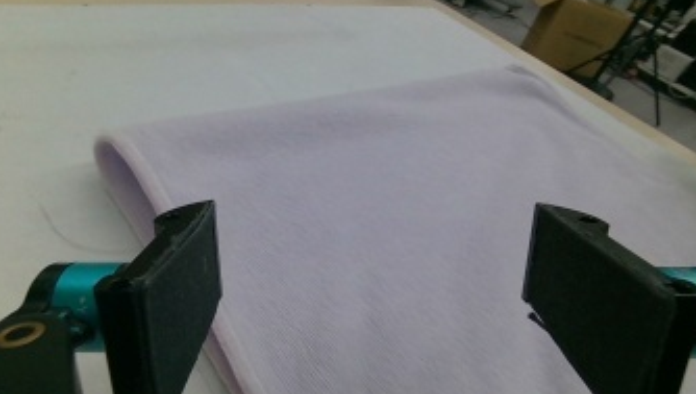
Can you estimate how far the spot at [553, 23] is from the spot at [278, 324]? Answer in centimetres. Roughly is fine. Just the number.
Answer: 282
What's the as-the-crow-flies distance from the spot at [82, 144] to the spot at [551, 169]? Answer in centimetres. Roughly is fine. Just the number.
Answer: 30
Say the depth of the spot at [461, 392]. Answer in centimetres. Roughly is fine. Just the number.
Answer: 17
